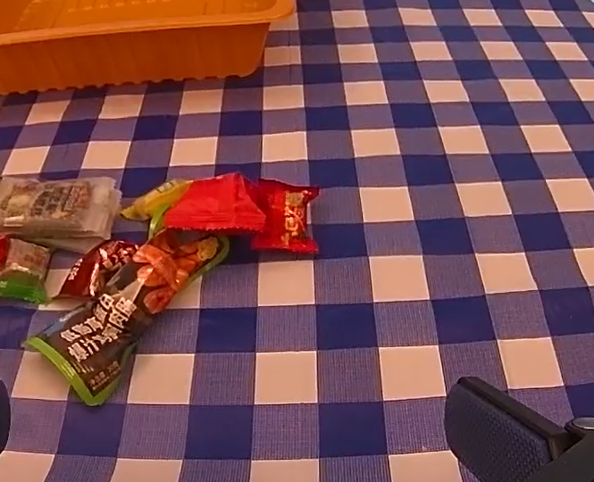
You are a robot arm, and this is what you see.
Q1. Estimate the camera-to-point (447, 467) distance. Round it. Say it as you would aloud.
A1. Twenty-six centimetres

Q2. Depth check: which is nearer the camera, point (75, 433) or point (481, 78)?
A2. Point (75, 433)

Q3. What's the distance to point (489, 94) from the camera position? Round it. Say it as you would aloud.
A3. Forty-five centimetres

